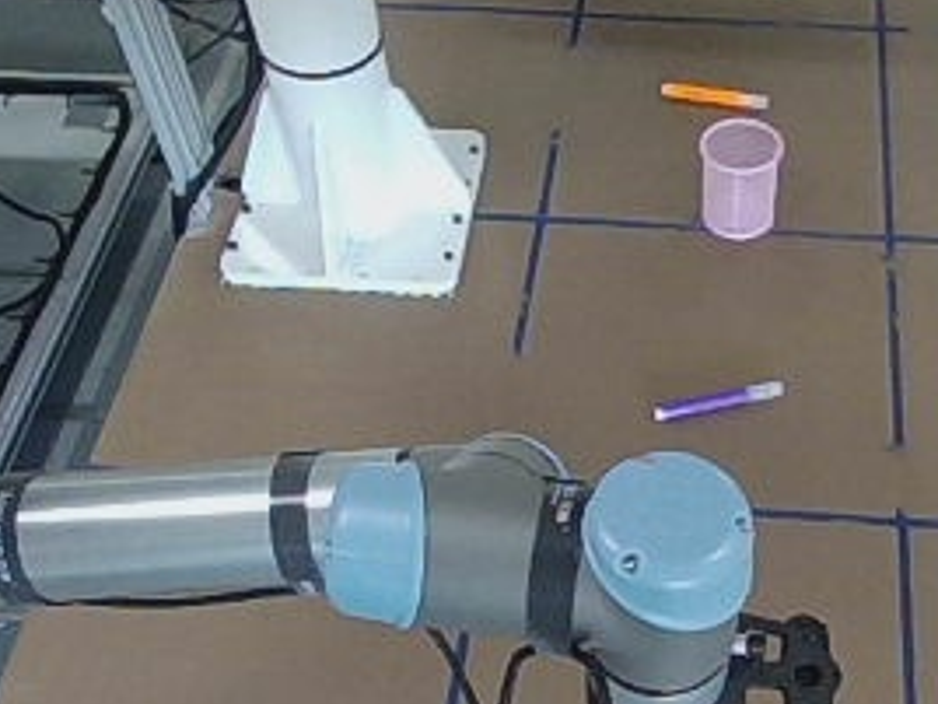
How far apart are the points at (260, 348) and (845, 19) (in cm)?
89.4
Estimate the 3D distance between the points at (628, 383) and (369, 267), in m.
0.325
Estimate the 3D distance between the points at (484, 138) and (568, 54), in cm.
20.4
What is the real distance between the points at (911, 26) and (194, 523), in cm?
133.5
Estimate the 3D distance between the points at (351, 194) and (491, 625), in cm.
93.7
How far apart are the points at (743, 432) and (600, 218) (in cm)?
35.3
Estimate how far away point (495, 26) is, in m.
1.702
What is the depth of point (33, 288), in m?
2.442
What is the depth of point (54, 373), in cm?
237.9
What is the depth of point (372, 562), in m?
0.578
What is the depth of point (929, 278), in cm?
143.7
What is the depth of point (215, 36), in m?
1.342
